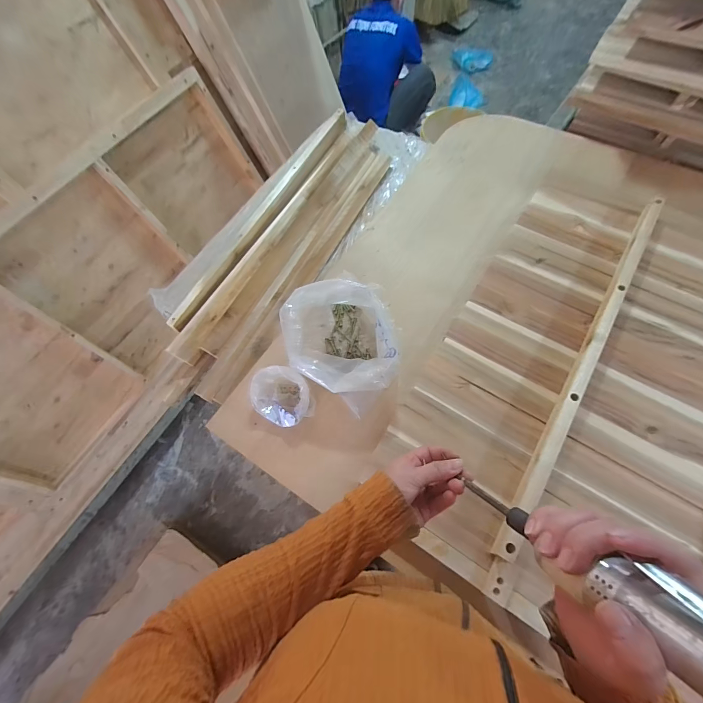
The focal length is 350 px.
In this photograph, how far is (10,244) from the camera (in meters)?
0.905

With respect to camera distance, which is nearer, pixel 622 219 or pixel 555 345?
pixel 555 345

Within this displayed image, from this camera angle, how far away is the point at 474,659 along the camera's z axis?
209 mm

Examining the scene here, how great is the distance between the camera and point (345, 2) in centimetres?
180.1

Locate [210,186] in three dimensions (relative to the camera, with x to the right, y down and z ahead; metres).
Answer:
(-0.527, -0.617, 1.295)

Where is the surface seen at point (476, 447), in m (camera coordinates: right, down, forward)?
(0.195, 0.150, 0.541)

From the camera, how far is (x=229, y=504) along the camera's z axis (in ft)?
4.182

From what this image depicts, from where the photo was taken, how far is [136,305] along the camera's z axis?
1.213 m

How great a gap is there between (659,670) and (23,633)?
168.1 cm

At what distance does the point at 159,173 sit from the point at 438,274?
40.19 inches

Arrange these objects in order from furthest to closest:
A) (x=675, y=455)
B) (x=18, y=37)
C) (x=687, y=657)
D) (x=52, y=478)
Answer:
(x=52, y=478) > (x=18, y=37) > (x=675, y=455) > (x=687, y=657)

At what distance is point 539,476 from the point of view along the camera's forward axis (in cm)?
49.6

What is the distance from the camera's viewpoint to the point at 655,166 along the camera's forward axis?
86.2 cm

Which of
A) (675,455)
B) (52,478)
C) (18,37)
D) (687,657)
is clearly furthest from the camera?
(52,478)

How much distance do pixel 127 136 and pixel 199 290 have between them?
0.666 meters

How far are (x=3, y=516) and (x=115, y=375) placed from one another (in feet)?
1.605

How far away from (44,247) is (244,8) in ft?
3.152

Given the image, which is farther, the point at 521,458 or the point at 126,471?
the point at 126,471

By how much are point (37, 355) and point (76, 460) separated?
0.362m

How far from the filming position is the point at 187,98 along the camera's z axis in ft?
3.762

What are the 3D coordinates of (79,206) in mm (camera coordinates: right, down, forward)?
(-802, -428, 1021)

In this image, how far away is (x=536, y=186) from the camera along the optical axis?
0.793m

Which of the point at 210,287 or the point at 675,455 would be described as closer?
the point at 675,455
